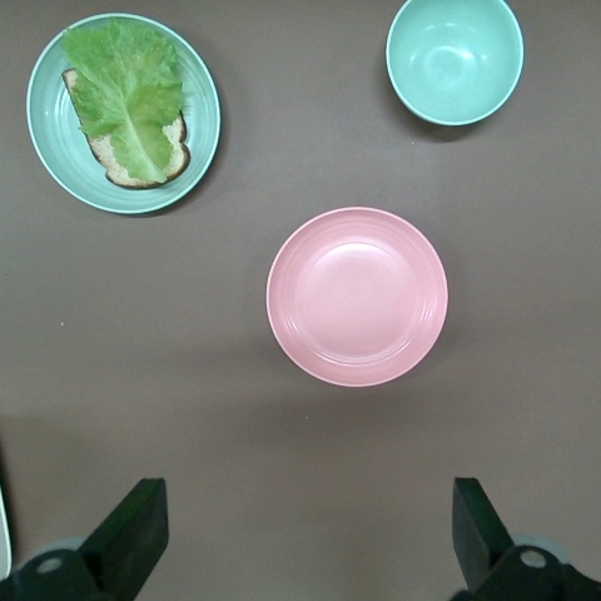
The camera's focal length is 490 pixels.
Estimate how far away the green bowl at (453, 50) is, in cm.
48.3
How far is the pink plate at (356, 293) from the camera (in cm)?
53.9
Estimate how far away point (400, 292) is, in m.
0.553
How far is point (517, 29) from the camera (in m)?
0.472
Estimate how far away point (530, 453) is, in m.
0.585
